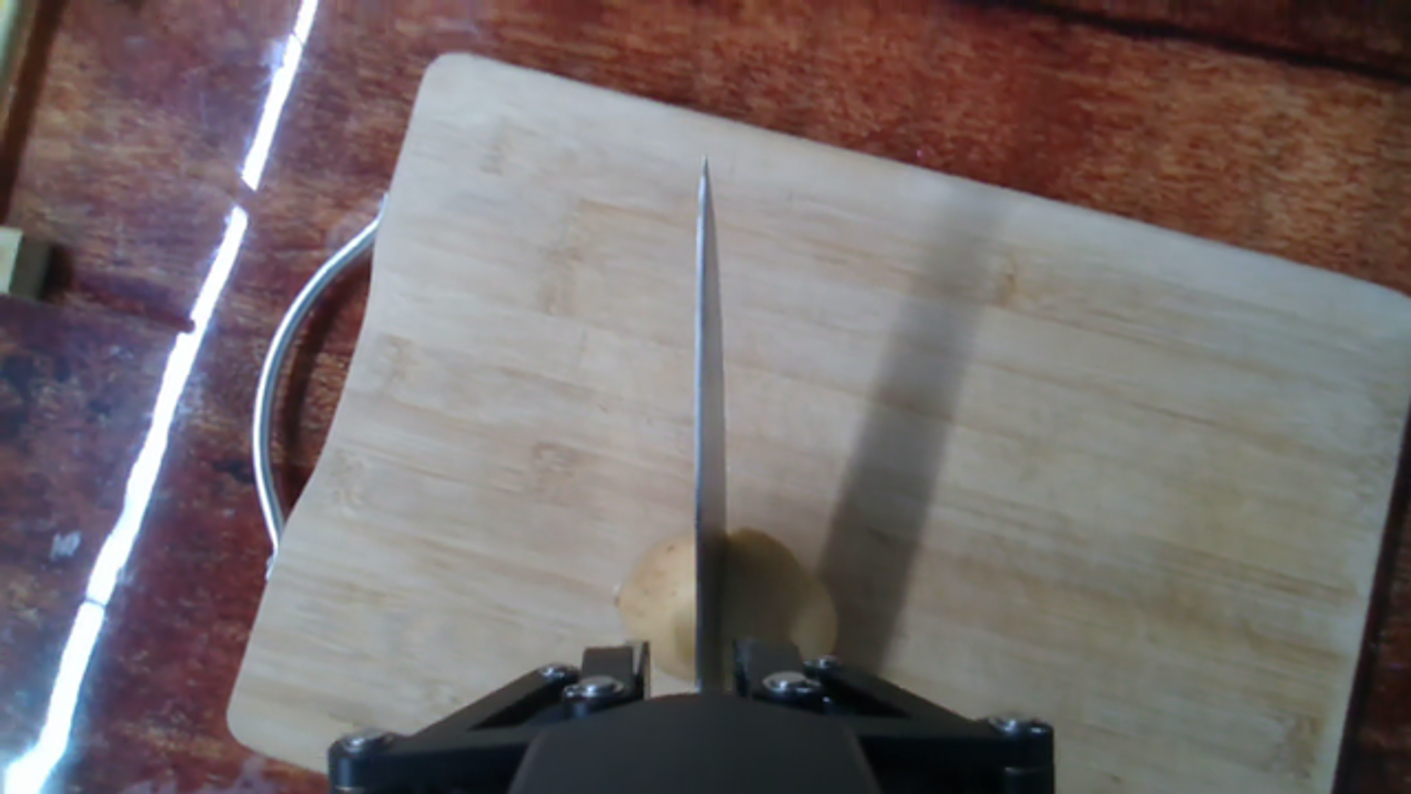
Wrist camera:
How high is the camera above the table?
33.7cm
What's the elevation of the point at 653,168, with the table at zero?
1.8cm
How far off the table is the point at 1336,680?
1.6cm
